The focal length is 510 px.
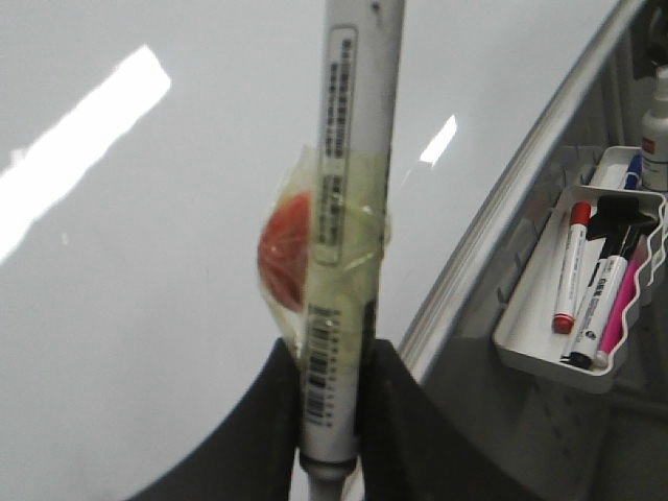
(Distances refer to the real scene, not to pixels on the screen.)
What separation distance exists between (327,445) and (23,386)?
163 mm

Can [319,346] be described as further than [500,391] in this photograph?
No

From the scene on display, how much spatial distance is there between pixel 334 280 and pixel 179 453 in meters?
0.155

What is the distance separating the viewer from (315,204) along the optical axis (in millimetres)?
100

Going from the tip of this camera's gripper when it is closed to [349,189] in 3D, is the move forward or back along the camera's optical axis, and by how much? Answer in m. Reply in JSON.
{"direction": "back", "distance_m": 0.020}

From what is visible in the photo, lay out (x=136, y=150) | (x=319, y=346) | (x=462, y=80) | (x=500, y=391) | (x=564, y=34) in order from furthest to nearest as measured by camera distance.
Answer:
(x=500, y=391) → (x=564, y=34) → (x=462, y=80) → (x=136, y=150) → (x=319, y=346)

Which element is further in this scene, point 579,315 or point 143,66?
point 579,315

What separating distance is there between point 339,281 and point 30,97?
226mm

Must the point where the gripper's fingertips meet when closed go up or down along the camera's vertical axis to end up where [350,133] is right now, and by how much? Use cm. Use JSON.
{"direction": "up", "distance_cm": 5.1}

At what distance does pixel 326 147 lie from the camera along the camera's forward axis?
9.7 centimetres

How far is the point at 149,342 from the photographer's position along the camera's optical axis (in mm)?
227

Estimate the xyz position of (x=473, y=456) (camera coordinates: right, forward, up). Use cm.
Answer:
(1.9, 7.2, -3.1)

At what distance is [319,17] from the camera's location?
0.327m

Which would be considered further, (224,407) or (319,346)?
(224,407)

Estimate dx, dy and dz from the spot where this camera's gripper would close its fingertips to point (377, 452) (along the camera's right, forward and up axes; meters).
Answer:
(0.008, -0.028, -0.005)

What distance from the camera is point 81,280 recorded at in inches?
9.00

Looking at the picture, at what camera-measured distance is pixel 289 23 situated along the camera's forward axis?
0.318 meters

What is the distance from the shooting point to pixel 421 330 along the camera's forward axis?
0.861ft

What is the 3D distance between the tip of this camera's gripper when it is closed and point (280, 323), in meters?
0.019

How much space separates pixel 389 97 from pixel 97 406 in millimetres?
185

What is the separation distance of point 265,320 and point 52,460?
0.326 ft

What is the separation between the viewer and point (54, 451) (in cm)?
20.3

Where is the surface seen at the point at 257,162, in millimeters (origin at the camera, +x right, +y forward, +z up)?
(-42, 276, 36)

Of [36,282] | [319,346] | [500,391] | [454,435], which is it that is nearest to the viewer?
[454,435]

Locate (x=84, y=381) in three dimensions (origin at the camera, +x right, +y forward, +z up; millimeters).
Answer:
(-103, 214, -63)

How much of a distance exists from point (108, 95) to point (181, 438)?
17.1 cm

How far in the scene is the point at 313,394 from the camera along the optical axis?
102 mm
